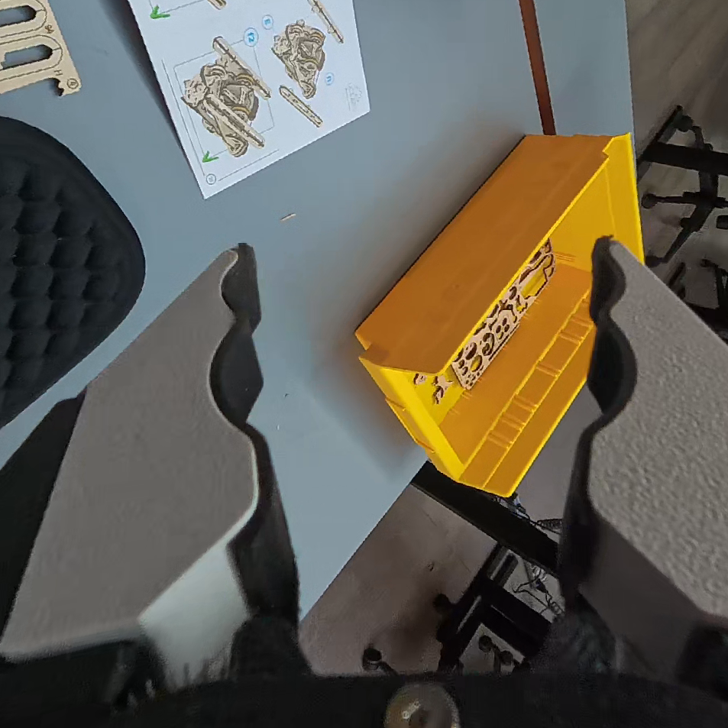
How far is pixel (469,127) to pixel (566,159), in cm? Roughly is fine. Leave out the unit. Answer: 9
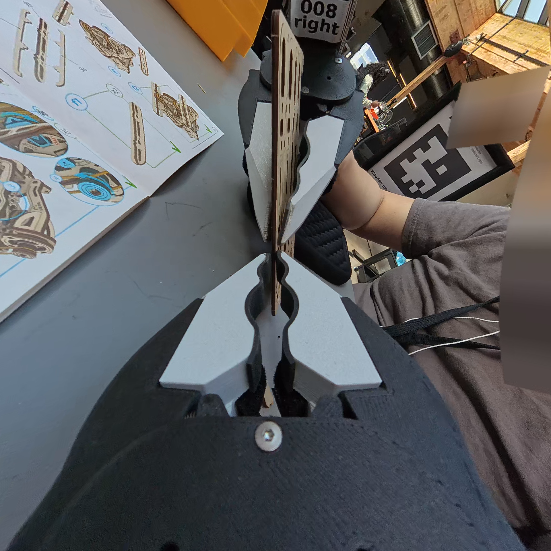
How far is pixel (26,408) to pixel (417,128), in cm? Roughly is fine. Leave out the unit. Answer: 81
